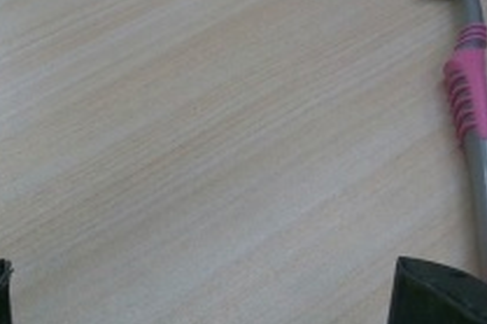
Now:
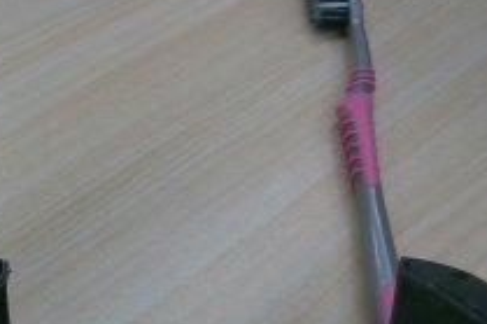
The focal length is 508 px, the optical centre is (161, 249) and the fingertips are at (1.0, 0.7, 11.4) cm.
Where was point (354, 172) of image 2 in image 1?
[465, 126]
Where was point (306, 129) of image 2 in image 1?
[410, 86]
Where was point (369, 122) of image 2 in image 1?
[482, 76]
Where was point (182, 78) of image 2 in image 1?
[280, 36]
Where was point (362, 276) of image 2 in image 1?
[472, 228]
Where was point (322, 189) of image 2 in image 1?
[428, 145]
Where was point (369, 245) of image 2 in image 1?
[482, 198]
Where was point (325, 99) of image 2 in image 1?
[431, 56]
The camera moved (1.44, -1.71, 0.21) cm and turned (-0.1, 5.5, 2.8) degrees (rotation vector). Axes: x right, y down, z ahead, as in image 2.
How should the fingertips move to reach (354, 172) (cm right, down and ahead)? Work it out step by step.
Same point in image 1: (465, 126)
Lens distortion: small
With the camera's turn undone = (465, 126) rotated by (0.1, -5.5, -2.8) degrees = (396, 118)
Disparity in y = 118 - 172 = -54 px
Pixels from centre = 118 - 249 = -131 px
Depth = (focal length × move down - pixels from centre × move ahead) / disparity = (508 × (-1.71) - (-131) × 0.21) / (-54) = (-868.68 - (-27.51)) / (-54) = -841.17 / (-54) = 15.6 cm
Right of the camera = (x - centre x) × depth / focal length = (354 - 161) × 15.6 / 508 = 5.9 cm
Down from the camera = (y - centre y) × depth / focal length = (172 - 249) × 15.6 / 508 = -2.4 cm
Offset = (right, down, depth) - fingertips = (5.9, -2.4, 15.6) - (1.0, 0.7, 11.4) = (4.9, -3.1, 4.2) cm
If I closed now, would that point be between the fingertips? no
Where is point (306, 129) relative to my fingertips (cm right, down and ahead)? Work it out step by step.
Same point in image 1: (410, 86)
Lens distortion: small
With the camera's turn undone = (410, 86) rotated by (0.1, -5.5, -2.8) degrees = (344, 81)
Disparity in y = 81 - 129 = -48 px
Pixels from centre = 81 - 249 = -168 px
Depth = (focal length × move down - pixels from centre × move ahead) / disparity = (508 × (-1.71) - (-168) × 0.21) / (-48) = (-868.68 - (-35.28)) / (-48) = -833.4 / (-48) = 17.4 cm
Right of the camera = (x - centre x) × depth / focal length = (306 - 161) × 17.4 / 508 = 5.0 cm
Down from the camera = (y - centre y) × depth / focal length = (129 - 249) × 17.4 / 508 = -4.1 cm
Offset = (right, down, depth) - fingertips = (5.0, -4.1, 17.4) - (1.0, 0.7, 11.4) = (4.0, -4.8, 6.0) cm
If I closed now, would that point be between the fingertips? no
